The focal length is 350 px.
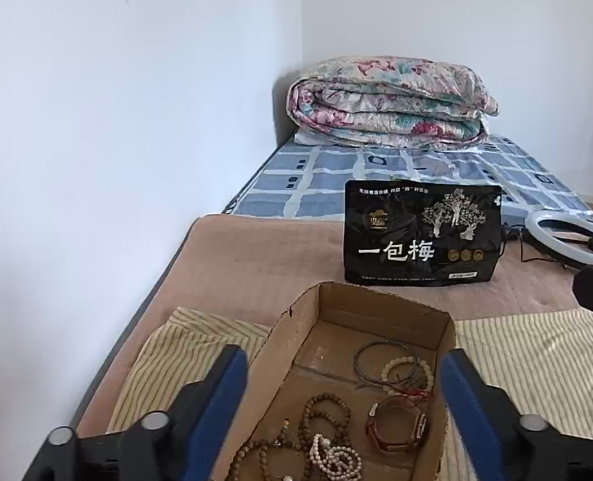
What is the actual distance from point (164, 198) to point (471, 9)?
157.0cm

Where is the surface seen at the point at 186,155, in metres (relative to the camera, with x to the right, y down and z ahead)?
(-0.204, -0.155, 0.606)

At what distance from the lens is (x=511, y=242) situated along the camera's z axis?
0.583 meters

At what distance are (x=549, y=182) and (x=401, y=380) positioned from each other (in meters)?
0.996

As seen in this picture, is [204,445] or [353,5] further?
[353,5]

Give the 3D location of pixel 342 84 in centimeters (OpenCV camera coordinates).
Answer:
(14.1, -52.3, 107.7)

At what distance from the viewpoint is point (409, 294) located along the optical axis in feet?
1.566

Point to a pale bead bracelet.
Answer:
(408, 373)

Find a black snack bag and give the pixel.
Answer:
[422,240]

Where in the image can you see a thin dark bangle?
(379, 358)

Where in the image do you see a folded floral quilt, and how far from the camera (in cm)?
(391, 105), 110.7 cm

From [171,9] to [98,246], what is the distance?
39.4 centimetres

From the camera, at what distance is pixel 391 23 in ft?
4.378

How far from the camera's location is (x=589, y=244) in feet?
1.771

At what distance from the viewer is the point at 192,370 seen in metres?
0.369

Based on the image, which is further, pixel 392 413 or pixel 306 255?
pixel 306 255

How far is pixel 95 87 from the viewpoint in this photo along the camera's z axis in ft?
1.139

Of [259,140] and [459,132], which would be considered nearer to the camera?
[259,140]

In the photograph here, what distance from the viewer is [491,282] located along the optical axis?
0.484 meters

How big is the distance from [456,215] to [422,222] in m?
0.052

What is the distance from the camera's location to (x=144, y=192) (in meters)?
0.491

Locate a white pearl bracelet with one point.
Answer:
(337, 463)

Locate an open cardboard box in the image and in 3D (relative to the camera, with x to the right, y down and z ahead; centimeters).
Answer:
(430, 325), at (15.0, 9.5, 36.3)
